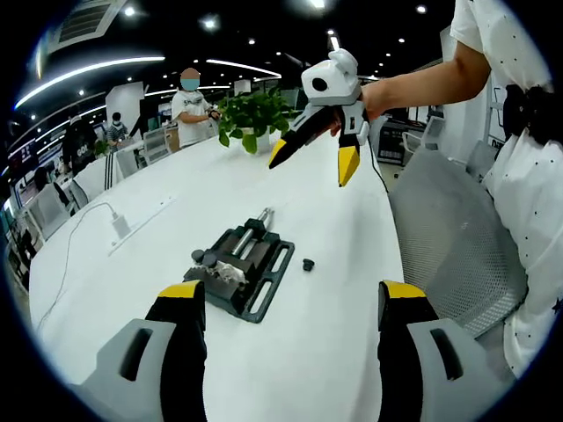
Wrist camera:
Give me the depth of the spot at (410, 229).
about 12.3 in

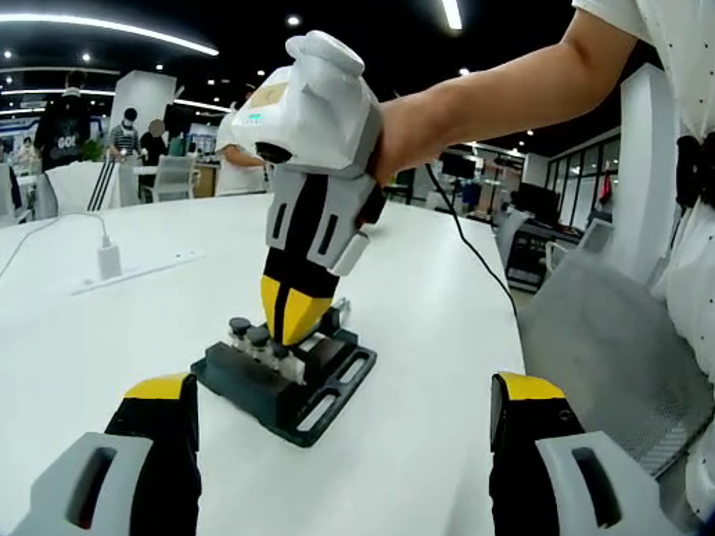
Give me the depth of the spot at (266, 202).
about 49.2 in

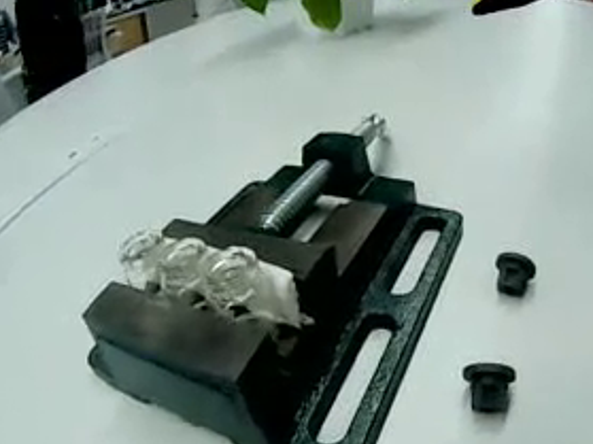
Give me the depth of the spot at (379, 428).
about 5.4 in

